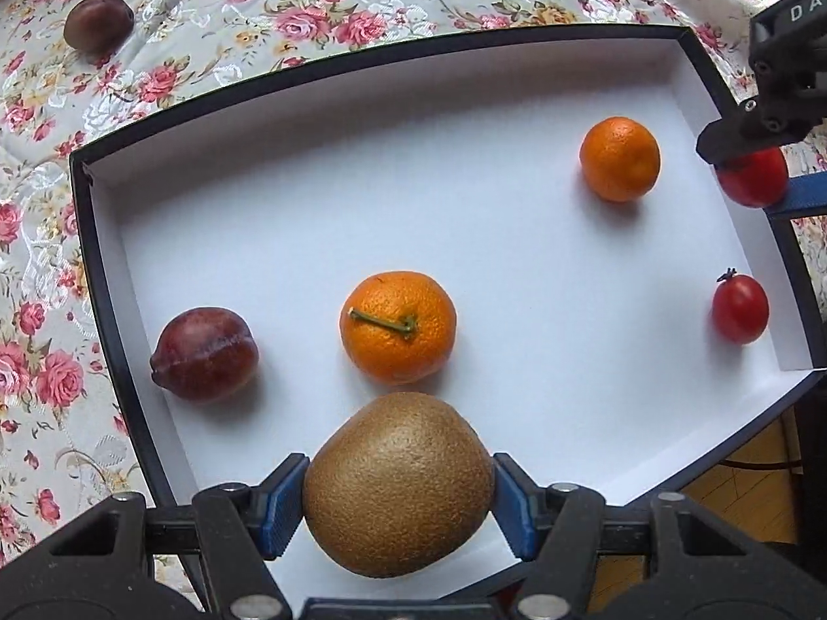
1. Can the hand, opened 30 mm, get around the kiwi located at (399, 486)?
Nope
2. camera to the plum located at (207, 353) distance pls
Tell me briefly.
About 164 mm.
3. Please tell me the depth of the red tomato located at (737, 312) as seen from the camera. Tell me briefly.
Estimated at 206 mm.
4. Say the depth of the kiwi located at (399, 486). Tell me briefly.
It's about 118 mm away.
